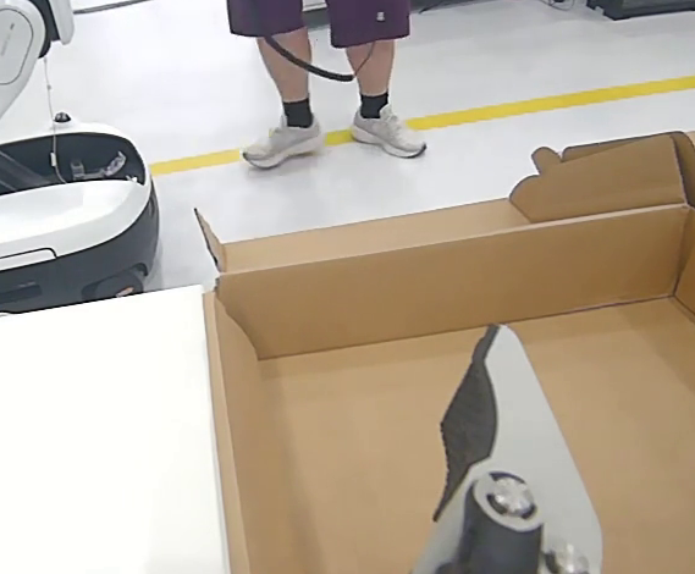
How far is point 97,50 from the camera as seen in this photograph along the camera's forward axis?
3.071 metres

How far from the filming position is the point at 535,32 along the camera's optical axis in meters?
2.856

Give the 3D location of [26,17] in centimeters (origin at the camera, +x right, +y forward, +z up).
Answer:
(-63.8, 107.5, 56.0)

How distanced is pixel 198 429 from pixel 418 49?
8.802 feet

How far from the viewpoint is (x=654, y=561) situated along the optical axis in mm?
311

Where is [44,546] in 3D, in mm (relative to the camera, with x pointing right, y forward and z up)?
(-170, 301, -151)

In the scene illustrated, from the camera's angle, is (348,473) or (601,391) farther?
(601,391)

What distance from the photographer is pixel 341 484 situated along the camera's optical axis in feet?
1.102

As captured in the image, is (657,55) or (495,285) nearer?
(495,285)

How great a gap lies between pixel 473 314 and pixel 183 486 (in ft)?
0.737

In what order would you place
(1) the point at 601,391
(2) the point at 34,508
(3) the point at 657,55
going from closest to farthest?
(2) the point at 34,508
(1) the point at 601,391
(3) the point at 657,55

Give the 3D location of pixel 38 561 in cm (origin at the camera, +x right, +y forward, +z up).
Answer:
(-16.9, 29.3, -15.6)

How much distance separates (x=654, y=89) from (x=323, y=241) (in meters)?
2.173

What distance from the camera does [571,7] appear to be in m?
3.075

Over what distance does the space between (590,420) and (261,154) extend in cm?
176.9

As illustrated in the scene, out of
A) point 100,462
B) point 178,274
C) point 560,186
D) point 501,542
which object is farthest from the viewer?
point 178,274

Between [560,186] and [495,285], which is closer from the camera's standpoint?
[495,285]

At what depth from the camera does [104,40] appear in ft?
10.445

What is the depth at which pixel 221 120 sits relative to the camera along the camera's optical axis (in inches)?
92.87

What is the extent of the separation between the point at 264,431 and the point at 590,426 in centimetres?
18.5

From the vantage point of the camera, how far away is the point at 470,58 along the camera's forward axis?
2666mm

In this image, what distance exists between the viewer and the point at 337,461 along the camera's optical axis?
0.348m

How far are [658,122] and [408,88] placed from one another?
2.766 ft
